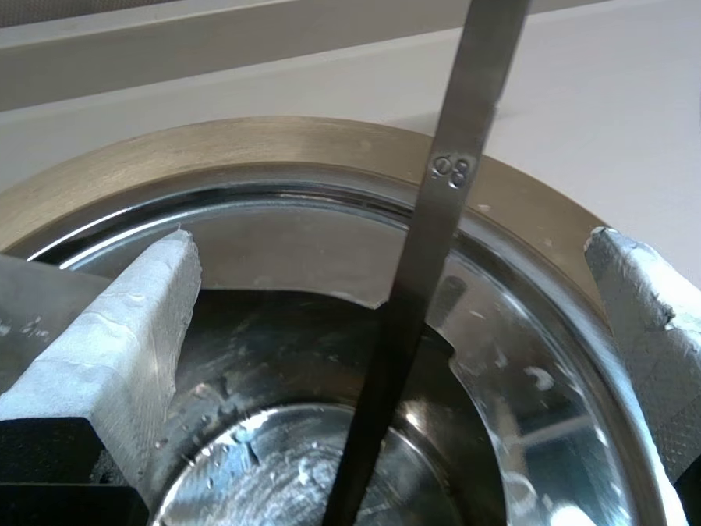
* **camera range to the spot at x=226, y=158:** 8.2 in
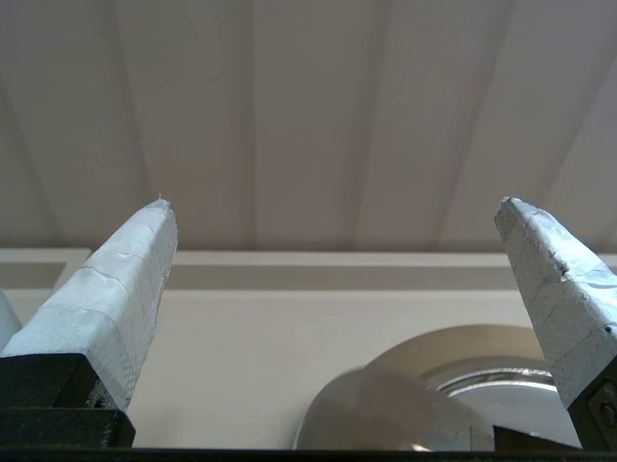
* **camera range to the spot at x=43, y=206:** 13.0 in
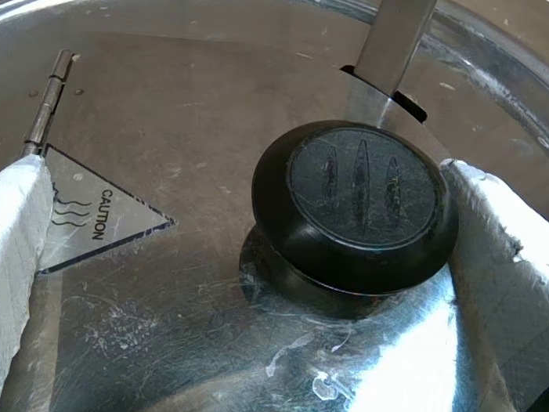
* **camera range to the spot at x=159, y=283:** 4.7 in
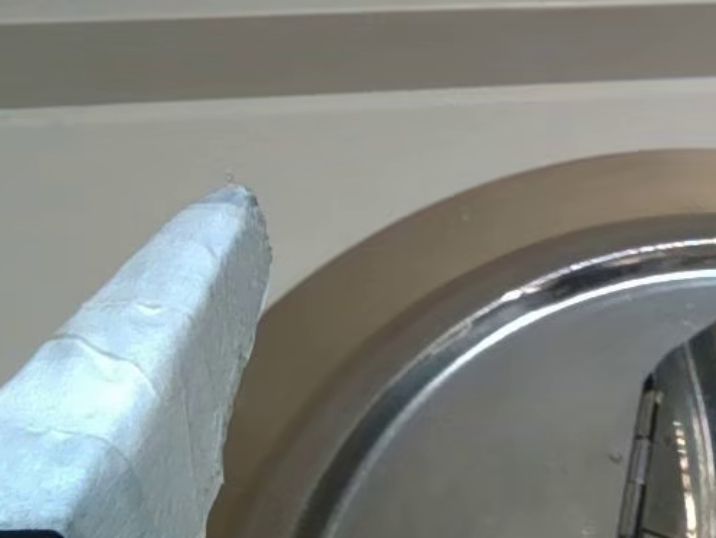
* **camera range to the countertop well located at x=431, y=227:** 9.2 in
